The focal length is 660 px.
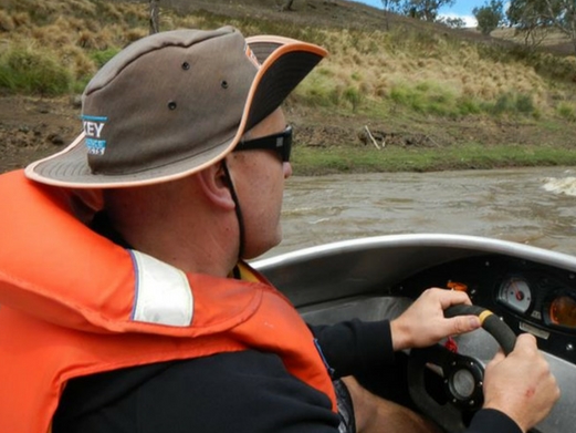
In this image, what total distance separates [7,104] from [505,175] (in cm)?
1103

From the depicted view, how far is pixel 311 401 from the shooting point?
47.8 inches

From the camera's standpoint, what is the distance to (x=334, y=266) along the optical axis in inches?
99.1

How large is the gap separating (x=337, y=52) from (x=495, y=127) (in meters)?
7.78

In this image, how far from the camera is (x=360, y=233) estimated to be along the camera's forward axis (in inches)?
355

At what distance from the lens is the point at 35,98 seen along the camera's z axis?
1415 centimetres

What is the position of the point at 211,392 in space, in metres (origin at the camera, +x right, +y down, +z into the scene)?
(-0.13, 0.30, 1.11)

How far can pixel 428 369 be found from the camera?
2.39 m

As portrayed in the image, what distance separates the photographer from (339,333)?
6.86ft

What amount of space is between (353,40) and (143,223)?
2909 centimetres

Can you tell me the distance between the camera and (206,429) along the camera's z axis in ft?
3.54

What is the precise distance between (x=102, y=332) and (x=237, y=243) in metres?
0.40

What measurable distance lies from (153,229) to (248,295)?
24 centimetres

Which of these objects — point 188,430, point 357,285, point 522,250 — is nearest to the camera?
point 188,430

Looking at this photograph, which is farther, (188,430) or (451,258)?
(451,258)

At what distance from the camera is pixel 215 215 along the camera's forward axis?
4.53 ft

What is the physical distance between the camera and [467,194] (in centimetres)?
1235

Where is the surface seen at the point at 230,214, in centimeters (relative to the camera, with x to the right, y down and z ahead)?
(-12, 0, 140)

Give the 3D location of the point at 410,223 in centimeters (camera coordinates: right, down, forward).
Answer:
(182, 10, 970)

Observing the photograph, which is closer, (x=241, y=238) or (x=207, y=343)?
(x=207, y=343)

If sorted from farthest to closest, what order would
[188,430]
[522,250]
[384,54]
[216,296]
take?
[384,54] > [522,250] > [216,296] > [188,430]

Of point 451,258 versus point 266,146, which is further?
point 451,258

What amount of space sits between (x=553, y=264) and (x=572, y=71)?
1558 inches
